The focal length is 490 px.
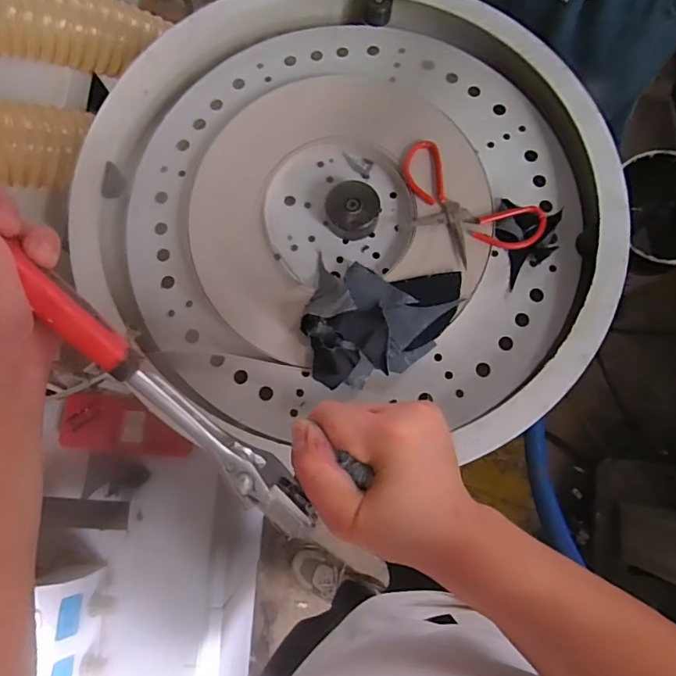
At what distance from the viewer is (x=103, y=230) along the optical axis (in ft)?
2.238

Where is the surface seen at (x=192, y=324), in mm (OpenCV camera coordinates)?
(-182, -17, 620)

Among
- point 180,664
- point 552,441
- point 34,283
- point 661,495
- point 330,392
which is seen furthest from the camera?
point 552,441

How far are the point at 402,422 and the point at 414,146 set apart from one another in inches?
17.34

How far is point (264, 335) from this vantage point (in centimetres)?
59.1

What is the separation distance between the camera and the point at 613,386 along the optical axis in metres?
1.405

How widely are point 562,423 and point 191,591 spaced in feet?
3.355

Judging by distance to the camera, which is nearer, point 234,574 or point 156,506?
point 156,506

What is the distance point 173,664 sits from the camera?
834 mm

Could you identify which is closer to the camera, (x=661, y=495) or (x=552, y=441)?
(x=661, y=495)

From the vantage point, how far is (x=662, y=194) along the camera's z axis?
115.1 cm

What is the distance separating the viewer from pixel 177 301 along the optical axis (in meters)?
0.622

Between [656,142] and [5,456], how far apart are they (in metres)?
1.739

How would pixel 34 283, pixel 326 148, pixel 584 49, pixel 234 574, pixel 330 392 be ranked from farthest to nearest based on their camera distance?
pixel 234 574
pixel 584 49
pixel 326 148
pixel 330 392
pixel 34 283

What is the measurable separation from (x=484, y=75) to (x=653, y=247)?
77.4 centimetres

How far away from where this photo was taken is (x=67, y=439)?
35.56 inches

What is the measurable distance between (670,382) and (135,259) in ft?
4.592

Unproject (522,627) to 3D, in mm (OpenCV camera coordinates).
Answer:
(104, 163, 279)

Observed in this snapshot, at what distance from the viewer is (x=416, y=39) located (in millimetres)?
674

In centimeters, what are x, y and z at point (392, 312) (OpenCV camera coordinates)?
(6.3, -3.0, 56.9)

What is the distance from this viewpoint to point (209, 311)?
2.030 feet

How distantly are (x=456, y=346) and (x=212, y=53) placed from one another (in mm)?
516

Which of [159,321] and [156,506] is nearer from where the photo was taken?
[159,321]
